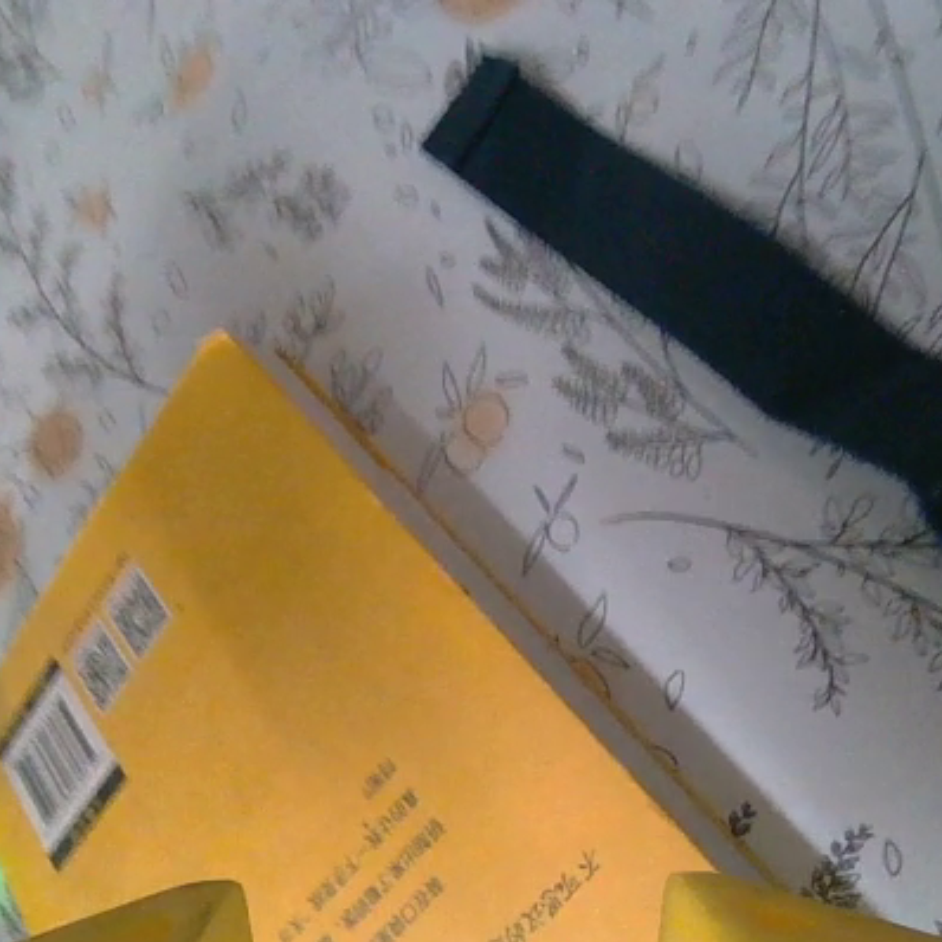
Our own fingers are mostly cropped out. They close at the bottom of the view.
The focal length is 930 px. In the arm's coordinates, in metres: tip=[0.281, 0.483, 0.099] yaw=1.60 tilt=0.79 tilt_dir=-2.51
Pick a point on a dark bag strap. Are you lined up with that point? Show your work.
Dark bag strap: pixel (746, 311)
Spot straight below the gripper: (645, 852)
Gap right in the image ≈ 0.021 m
Gap up in the image ≈ 0.091 m
Image right, in the arm's axes = (cos(yaw), sin(yaw)) = (cos(1.60), sin(1.60)) = (-0.029, 1.000)
Image up, in the arm's axes = (-sin(yaw), cos(yaw)) = (-1.000, -0.029)
Move = gap right × image right + gap up × image up = 0.021 × (-0.029, 1.000) + 0.091 × (-1.000, -0.029) = (-0.092, 0.018) m
Target = tip + move = (0.281, 0.483) + (-0.092, 0.018) = (0.189, 0.501) m
Length of the move = √((-0.092)² + 0.018²) = 0.094 m
Lined up (within 0.02 m)? 0.094 ≥ 0.02, so no
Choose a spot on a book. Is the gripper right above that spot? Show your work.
Book: pixel (323, 784)
Spot straight below the gripper: (645, 852)
Gap right in the image ≈ -0.064 m
Gap up in the image ≈ 0.011 m
Image right, in the arm's axes = (cos(yaw), sin(yaw)) = (cos(1.60), sin(1.60)) = (-0.029, 1.000)
Image up, in the arm's axes = (-sin(yaw), cos(yaw)) = (-1.000, -0.029)
Move = gap right × image right + gap up × image up = -0.064 × (-0.029, 1.000) + 0.011 × (-1.000, -0.029) = (-0.009, -0.064) m
Target = tip + move = (0.281, 0.483) + (-0.009, -0.064) = (0.272, 0.419) m
Length of the move = √((-0.009)² + (-0.064)²) = 0.065 m
Lined up (within 0.02 m)? 0.065 ≥ 0.02, so no
